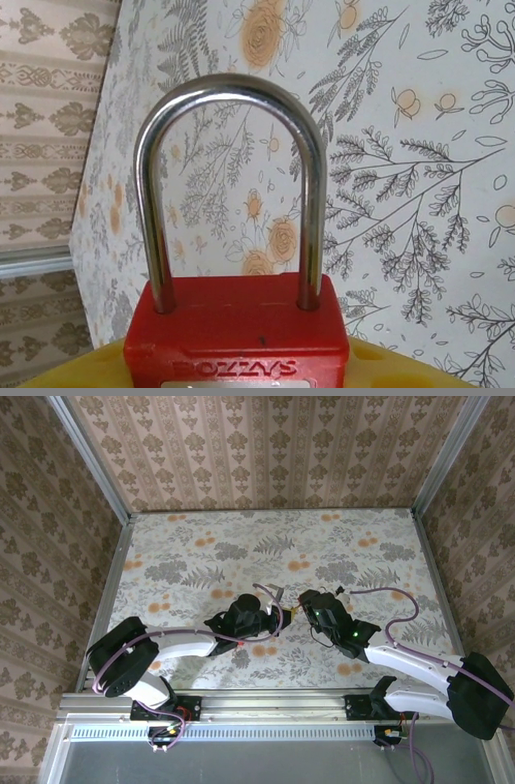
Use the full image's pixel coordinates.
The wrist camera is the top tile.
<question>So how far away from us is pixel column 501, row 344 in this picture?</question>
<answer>In camera coordinates, pixel column 501, row 344 has a depth of 167 millimetres.</answer>
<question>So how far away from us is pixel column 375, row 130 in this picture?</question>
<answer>In camera coordinates, pixel column 375, row 130 has a depth of 213 millimetres.</answer>
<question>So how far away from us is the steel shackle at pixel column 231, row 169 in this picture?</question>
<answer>In camera coordinates, the steel shackle at pixel column 231, row 169 has a depth of 319 millimetres.</answer>
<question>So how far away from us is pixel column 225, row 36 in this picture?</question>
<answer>In camera coordinates, pixel column 225, row 36 has a depth of 318 millimetres.</answer>
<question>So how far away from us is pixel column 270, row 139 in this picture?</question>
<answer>In camera coordinates, pixel column 270, row 139 has a depth of 279 millimetres.</answer>
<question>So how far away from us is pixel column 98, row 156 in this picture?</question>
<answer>In camera coordinates, pixel column 98, row 156 has a depth of 597 millimetres.</answer>
